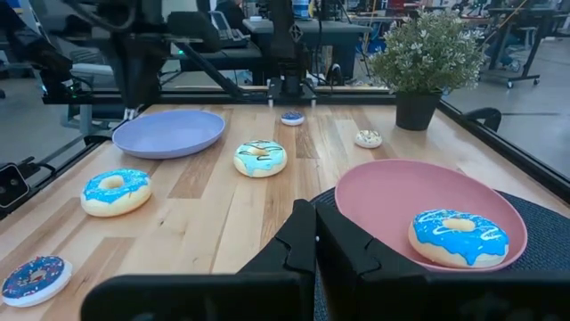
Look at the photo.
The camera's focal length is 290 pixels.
Question: If the image were cropped to keep only x < width / 2, would the pink plate at (390, 188) be cut out?
A) yes
B) no
Answer: A

Question: If one arm comes in from the left edge of the photo and another from the right, which arm is farther from the dark blue sprinkled donut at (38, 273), left or right?
A) left
B) right
Answer: B

Question: Which edge of the image, left or right, is the dark blue sprinkled donut closer to than the gripper is?
A) left
B) right
Answer: A

